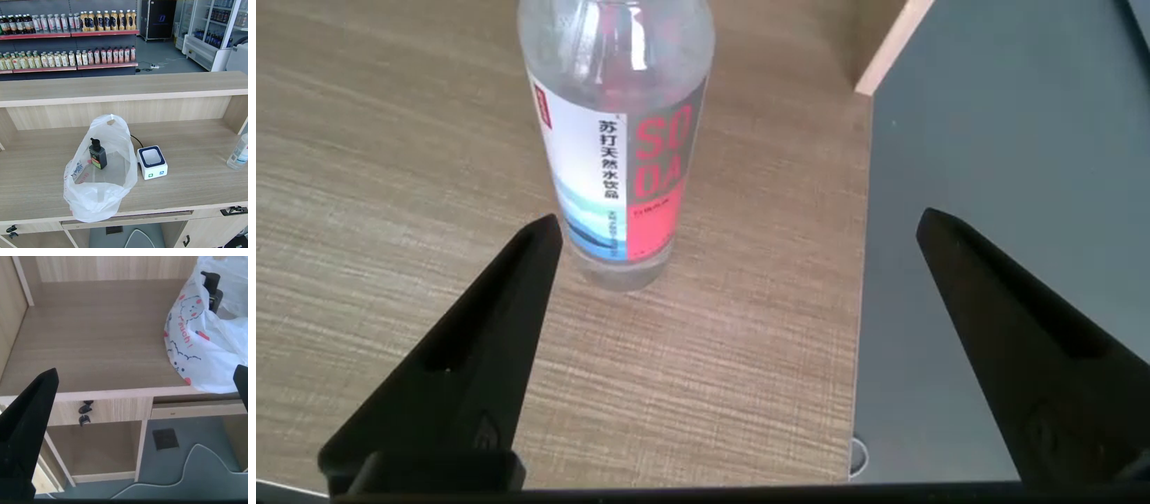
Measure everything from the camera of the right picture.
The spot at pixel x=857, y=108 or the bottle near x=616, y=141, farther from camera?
The spot at pixel x=857, y=108.
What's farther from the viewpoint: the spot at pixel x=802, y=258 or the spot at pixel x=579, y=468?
The spot at pixel x=802, y=258.
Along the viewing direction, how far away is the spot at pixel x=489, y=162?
28.1 cm.
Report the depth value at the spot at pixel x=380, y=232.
25.2 cm.
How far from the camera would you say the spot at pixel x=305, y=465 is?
20.2 cm.
